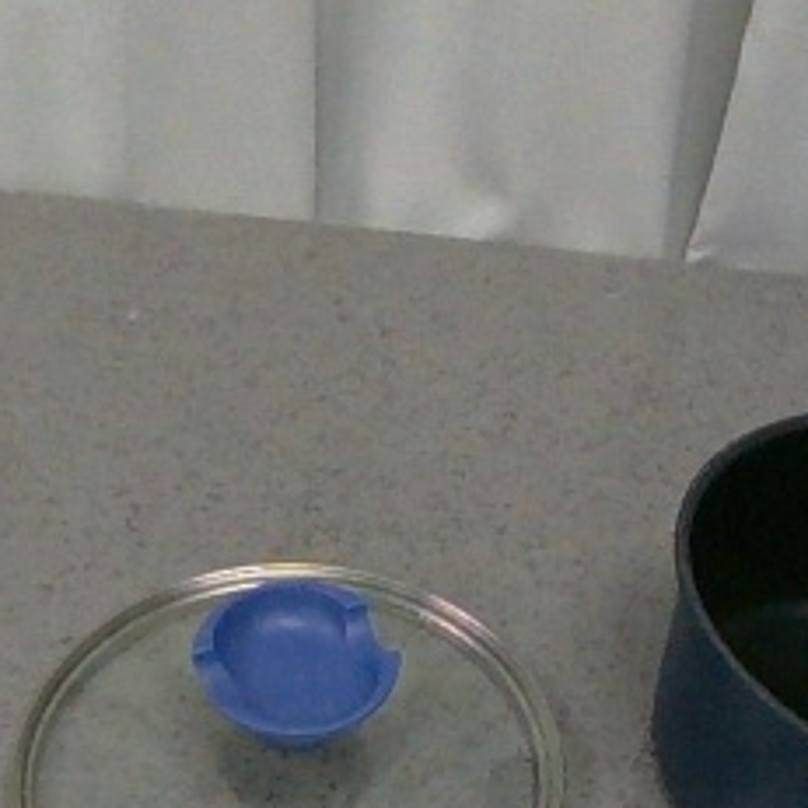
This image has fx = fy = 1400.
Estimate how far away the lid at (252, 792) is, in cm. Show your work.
Physical size ≈ 16.9 cm
Edge pixels: (8, 792), (561, 792)
Apparent size = 561 − 8 = 553 px
Depth = focal length × physical size ÷ apparent size = 1400 × 16.9 ÷ 553 = 42.8 cm
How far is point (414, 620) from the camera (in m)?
0.496
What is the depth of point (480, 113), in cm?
70.7
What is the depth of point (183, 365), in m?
0.625
